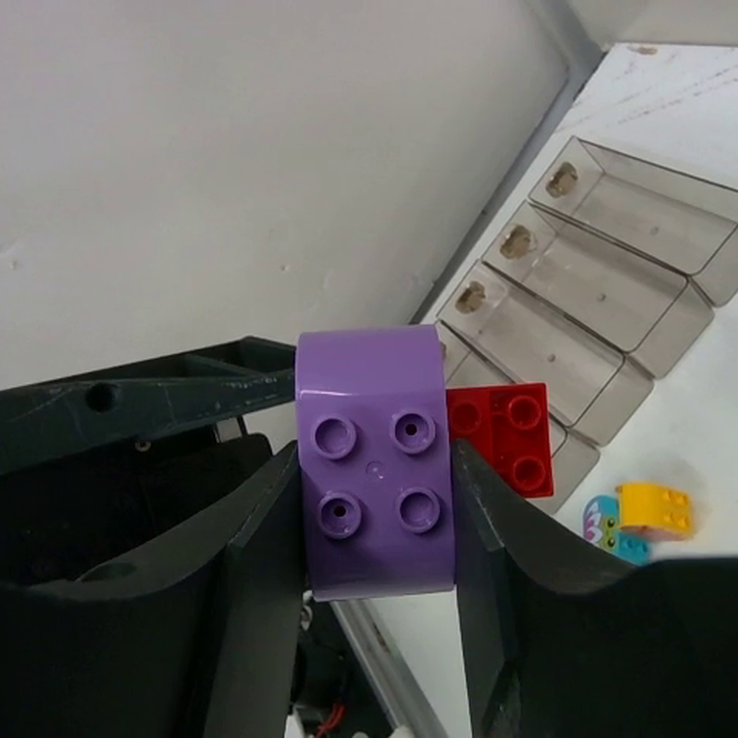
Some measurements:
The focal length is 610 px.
Spin the picture a full turn in its own plane. Which side of the purple brick located at 368,385 is the red lego located at 501,418 on then, left or right?
A: left
B: right
-> B: right
To slide the yellow lego located at 655,511 to the nearest side edge of the photo, which way should it move, left or right?
A: right
B: left
-> A: right
If the image is split into two equal columns numbered 0 and 1 from the left, which holds the yellow lego located at 655,511, column 1 or column 0?
A: column 1
B: column 0
-> A: column 1
Suppose the picture is shown in a mirror. Does the red lego located at 501,418 then appear on the left?
A: no
B: yes
-> B: yes
Is the sign of range_to(the yellow lego located at 655,511) minus range_to(the red lego located at 501,418) negative or positive?
A: negative
B: positive
-> B: positive
